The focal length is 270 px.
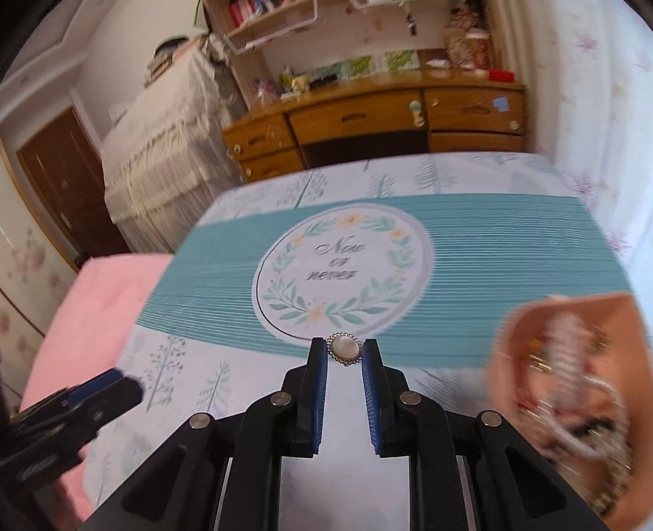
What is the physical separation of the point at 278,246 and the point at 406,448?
30.3cm

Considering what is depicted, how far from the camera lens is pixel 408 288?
232mm

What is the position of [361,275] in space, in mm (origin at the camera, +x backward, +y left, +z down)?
(-262, -35, 9)

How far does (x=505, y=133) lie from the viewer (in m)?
0.66

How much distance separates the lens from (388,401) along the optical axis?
75 millimetres

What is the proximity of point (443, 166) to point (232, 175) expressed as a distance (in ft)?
3.66

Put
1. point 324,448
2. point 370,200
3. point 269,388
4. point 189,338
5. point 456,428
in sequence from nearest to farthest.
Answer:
point 456,428, point 324,448, point 269,388, point 189,338, point 370,200

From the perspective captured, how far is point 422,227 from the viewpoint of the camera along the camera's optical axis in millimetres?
282

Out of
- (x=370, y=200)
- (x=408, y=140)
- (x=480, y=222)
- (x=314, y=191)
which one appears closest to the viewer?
(x=480, y=222)

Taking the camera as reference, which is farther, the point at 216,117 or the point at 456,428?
the point at 216,117

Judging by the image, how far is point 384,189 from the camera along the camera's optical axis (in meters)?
0.36

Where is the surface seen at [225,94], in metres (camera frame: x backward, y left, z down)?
(-1.059, 0.512, -0.859)

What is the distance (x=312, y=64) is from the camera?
114.6 centimetres

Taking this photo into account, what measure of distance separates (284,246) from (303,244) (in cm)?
2.7

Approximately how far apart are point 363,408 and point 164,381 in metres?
0.23

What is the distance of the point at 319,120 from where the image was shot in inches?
34.61

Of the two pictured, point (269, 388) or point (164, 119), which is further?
point (164, 119)

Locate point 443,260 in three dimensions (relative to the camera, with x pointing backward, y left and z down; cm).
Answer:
(-24.0, -11.4, -0.6)

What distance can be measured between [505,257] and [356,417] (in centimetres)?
20.1

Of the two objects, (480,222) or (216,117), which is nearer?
(480,222)

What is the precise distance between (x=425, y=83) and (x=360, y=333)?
82.0 cm

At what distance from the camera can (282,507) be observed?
0.422 feet

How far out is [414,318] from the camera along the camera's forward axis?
0.686ft
